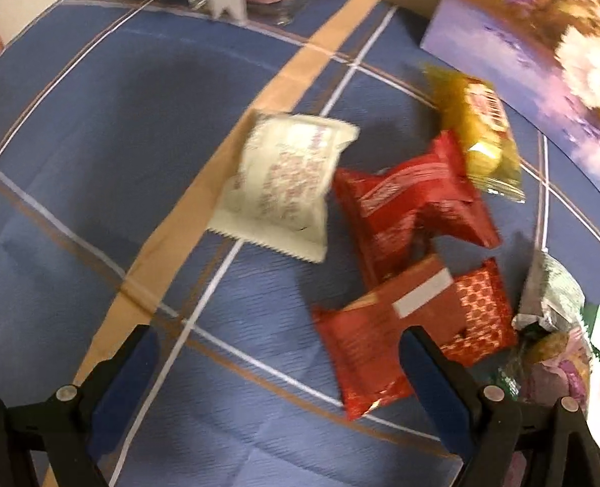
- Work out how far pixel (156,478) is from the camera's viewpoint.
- Roughly 12.2 centimeters.
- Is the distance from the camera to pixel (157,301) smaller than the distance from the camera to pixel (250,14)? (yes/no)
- Yes.
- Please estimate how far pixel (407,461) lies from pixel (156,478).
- Roughly 14.4 centimeters.
